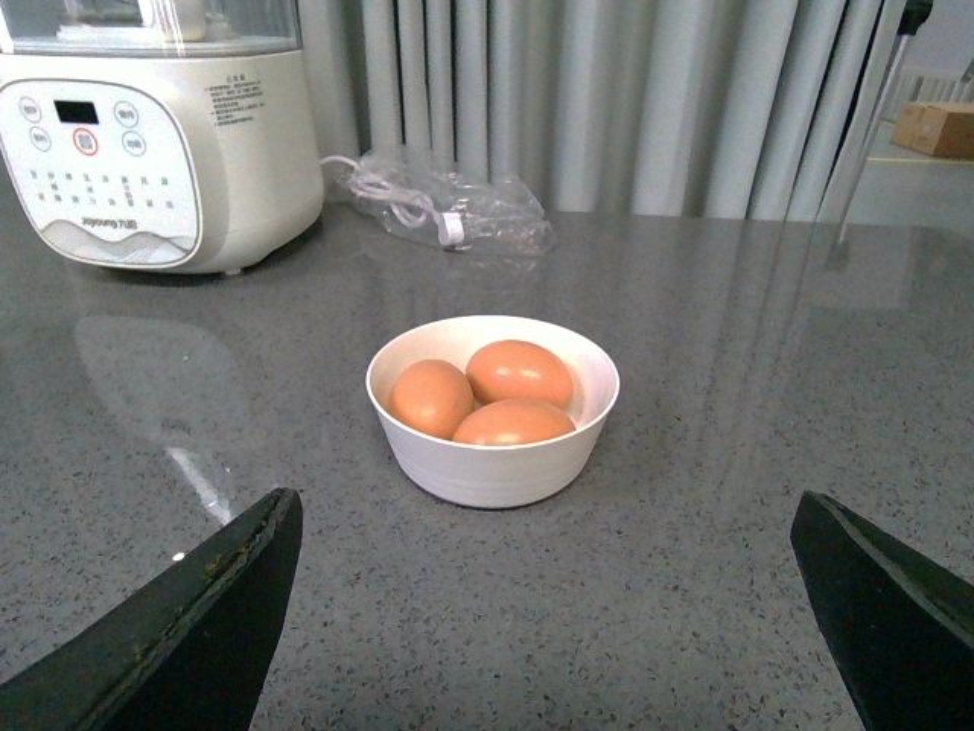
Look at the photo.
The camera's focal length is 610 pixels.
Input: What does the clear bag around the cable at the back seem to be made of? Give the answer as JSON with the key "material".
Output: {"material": "thin plastic"}
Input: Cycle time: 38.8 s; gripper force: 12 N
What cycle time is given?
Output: The cycle time given is 38.8 s.
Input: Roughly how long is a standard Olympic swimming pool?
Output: 50 metres
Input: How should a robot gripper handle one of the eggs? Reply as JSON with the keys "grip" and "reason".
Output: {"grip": "gentle, with light and even pressure", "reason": "the shell could crack if squeezed or dropped"}
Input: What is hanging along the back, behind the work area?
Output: A pale grey curtain
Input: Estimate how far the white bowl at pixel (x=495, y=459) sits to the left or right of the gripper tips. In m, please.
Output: left: 0.006 meters
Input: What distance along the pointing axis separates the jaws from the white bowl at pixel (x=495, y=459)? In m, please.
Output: 0.115 meters
